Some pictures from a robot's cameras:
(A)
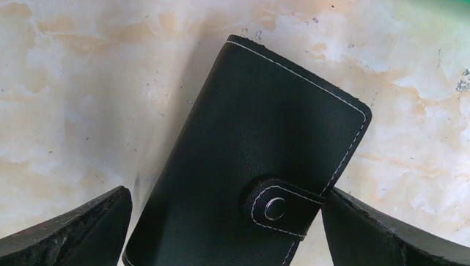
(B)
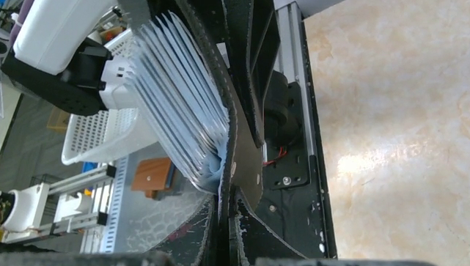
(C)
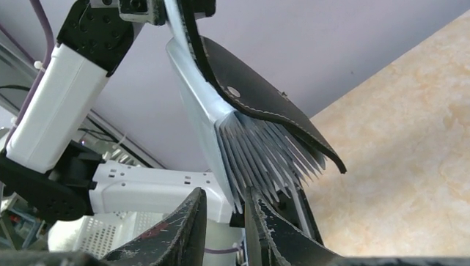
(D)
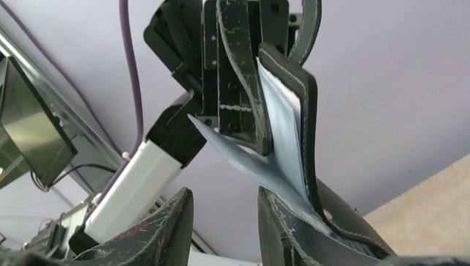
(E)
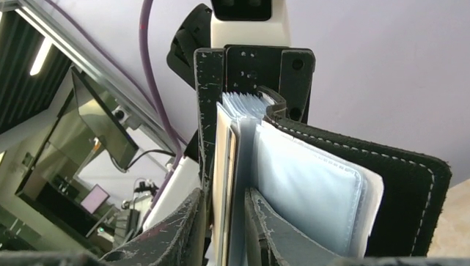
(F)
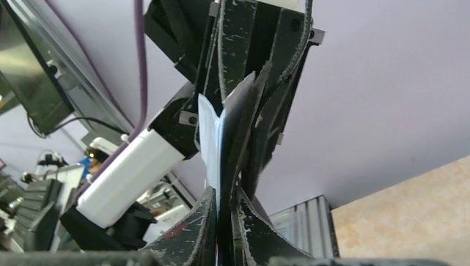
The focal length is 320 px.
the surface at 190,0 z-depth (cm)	27.3
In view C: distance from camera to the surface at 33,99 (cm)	33.6
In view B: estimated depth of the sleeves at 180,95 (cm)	11.9
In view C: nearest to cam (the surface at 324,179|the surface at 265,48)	surface at 324,179
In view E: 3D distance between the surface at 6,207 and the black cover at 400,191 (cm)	535.8
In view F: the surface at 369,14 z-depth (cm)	57.1
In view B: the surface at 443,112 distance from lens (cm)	43.5
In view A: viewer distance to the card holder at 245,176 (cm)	12.3
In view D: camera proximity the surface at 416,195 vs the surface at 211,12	surface at 211,12
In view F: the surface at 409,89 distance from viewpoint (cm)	61.9
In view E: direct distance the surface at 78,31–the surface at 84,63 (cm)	7.5
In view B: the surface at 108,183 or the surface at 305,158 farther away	surface at 108,183
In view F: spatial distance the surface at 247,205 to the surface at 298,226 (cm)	65.6
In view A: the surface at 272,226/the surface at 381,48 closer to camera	surface at 272,226
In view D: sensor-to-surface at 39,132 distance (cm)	62.5
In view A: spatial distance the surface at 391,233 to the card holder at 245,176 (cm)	5.4
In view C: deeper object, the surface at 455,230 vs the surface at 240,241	surface at 240,241
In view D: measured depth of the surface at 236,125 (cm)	22.9
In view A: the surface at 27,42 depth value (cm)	13.9
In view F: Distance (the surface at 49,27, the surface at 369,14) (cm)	62.2
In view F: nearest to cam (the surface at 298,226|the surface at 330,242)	surface at 330,242
